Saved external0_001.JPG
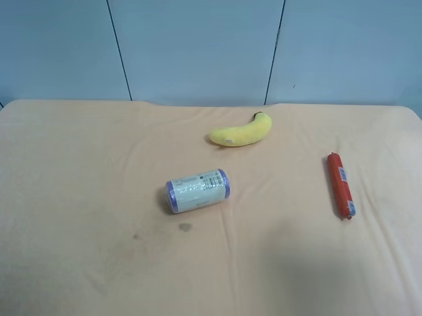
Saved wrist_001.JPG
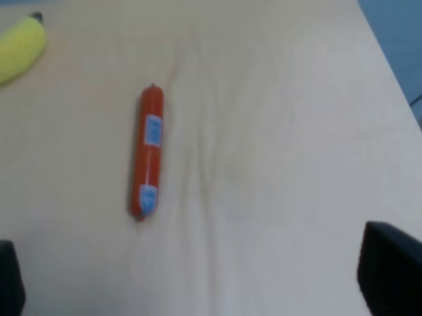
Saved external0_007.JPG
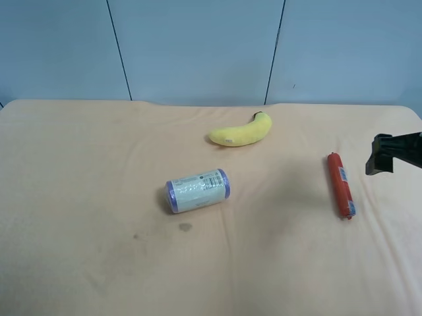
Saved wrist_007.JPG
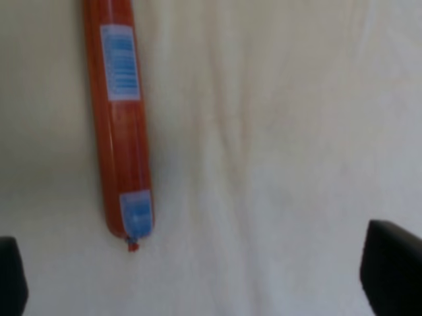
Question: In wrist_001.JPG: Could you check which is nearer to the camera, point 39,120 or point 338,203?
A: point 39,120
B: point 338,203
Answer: B

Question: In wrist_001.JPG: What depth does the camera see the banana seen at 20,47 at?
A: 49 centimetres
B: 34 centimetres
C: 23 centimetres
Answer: A

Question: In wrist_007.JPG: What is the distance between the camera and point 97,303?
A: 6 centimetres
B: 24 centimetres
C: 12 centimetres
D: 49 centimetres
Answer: B

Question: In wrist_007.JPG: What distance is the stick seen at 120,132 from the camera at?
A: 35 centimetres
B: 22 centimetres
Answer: B

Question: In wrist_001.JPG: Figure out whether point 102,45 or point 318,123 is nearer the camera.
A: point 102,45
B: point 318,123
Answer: B

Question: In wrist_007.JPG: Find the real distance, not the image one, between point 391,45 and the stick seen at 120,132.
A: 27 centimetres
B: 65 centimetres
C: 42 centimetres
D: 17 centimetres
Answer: D

